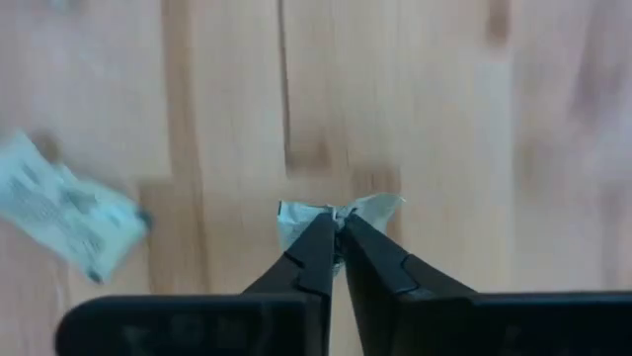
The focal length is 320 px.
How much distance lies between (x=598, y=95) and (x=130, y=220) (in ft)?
0.604

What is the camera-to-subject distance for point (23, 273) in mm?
122

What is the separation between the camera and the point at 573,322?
3.5 cm

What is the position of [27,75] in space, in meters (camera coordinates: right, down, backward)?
(-0.107, -0.037, -0.119)

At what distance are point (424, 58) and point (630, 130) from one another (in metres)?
0.085

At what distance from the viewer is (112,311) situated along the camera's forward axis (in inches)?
1.37

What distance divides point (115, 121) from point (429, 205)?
123 mm

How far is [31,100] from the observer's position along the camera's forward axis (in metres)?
0.119

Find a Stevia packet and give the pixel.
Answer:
[341,215]

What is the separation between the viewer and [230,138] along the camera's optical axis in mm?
121

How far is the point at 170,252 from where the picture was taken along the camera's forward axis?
12.3cm

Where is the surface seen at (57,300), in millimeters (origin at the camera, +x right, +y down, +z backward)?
(-99, 48, -123)

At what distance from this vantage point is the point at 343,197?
0.123 m

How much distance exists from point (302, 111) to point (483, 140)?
0.070 metres

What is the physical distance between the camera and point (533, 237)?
4.89 inches
